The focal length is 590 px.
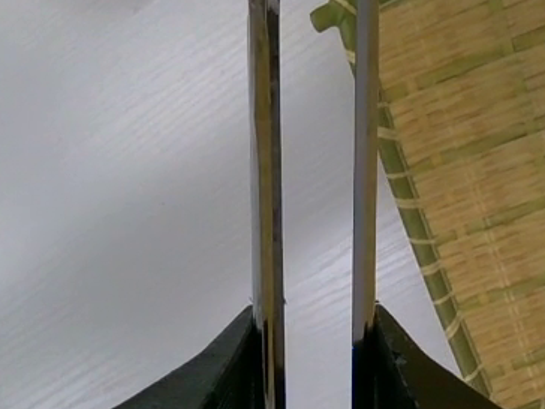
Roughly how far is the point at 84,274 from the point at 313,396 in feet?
0.44

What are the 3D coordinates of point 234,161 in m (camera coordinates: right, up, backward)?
(-0.017, 0.020, -0.278)

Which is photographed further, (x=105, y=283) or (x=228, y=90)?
(x=105, y=283)

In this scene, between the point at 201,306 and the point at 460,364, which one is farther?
the point at 201,306

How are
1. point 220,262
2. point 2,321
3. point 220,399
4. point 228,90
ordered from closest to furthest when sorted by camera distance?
point 220,399, point 228,90, point 220,262, point 2,321

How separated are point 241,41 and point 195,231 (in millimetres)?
92

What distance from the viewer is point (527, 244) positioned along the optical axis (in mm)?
253

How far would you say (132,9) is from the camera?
0.27 m

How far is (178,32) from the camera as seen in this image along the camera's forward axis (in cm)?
26.8

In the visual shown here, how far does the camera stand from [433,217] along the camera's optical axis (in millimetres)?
257

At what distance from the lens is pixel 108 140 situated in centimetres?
28.8

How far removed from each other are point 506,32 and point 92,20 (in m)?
0.18

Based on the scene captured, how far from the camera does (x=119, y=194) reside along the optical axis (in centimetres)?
29.4

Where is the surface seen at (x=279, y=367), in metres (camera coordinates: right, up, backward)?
(0.004, -0.085, -0.301)

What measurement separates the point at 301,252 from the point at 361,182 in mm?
46

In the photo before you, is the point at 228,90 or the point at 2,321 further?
the point at 2,321

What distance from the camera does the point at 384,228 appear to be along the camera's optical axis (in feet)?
0.89

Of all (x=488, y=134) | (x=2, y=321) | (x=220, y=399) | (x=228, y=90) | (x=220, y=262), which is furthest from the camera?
(x=2, y=321)

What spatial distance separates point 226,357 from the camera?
0.10m

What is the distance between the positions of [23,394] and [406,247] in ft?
0.76

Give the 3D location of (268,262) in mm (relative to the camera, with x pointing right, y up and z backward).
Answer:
(-1, -29, -287)

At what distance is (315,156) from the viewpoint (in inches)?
10.59

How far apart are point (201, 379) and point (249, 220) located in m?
0.19
